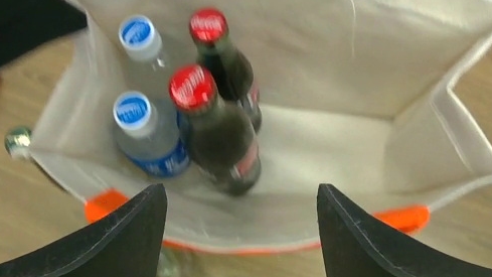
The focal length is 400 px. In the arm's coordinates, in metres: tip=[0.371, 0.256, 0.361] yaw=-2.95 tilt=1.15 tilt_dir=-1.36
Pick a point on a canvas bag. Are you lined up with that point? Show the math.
Canvas bag: at (359, 48)
Going straight down, the gripper lands at: (264, 236)
Gap right in the image ≈ 0.092 m
Gap up in the image ≈ 0.152 m
Image right, in the arm's axes = (cos(yaw), sin(yaw)) = (cos(-2.95), sin(-2.95)) = (-0.982, -0.190)
Image up, in the arm's axes = (-sin(yaw), cos(yaw)) = (0.190, -0.982)
Move = gap right * image right + gap up * image up = 0.092 * (-0.982, -0.190) + 0.152 * (0.190, -0.982) = (-0.061, -0.167) m
Goal = tip + move = (0.371, 0.256) + (-0.061, -0.167) = (0.310, 0.089) m
Distance to move = sqrt((-0.061)^2 + (-0.167)^2) = 0.178 m
Lined up (within 0.02 m)? 0.178 >= 0.02, so no
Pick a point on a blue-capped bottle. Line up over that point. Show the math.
Blue-capped bottle: at (147, 134)
Going straight down, the gripper lands at: (264, 236)
Gap right in the image ≈ -0.087 m
Gap up in the image ≈ 0.071 m
Image right, in the arm's axes = (cos(yaw), sin(yaw)) = (cos(-2.95), sin(-2.95)) = (-0.982, -0.190)
Image up, in the arm's axes = (-sin(yaw), cos(yaw)) = (0.190, -0.982)
Move = gap right * image right + gap up * image up = -0.087 * (-0.982, -0.190) + 0.071 * (0.190, -0.982) = (0.099, -0.053) m
Goal = tip + move = (0.371, 0.256) + (0.099, -0.053) = (0.470, 0.203) m
Distance to move = sqrt(0.099^2 + (-0.053)^2) = 0.112 m
Lined up before moving (within 0.02 m)? 0.112 >= 0.02, so no
